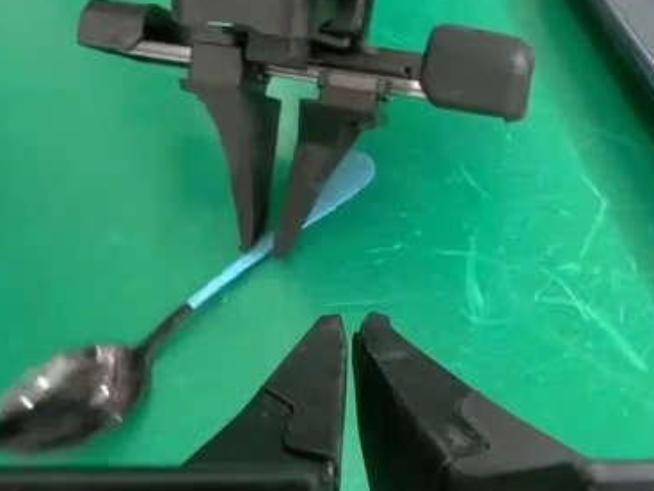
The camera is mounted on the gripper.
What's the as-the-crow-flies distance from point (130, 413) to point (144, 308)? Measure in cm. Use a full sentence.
The actual distance between point (130, 413) and point (144, 308) is close to 4.9 centimeters.
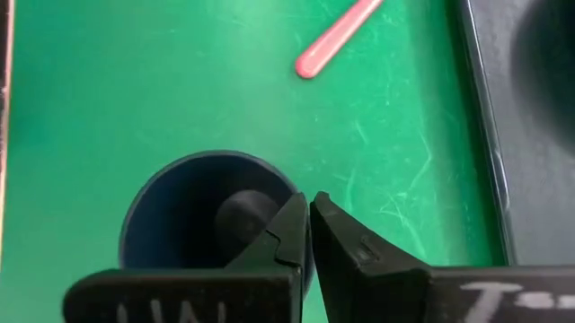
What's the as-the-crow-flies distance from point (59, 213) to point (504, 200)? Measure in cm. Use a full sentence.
The actual distance between point (59, 213) and point (504, 200) is close to 33.6 centimeters.
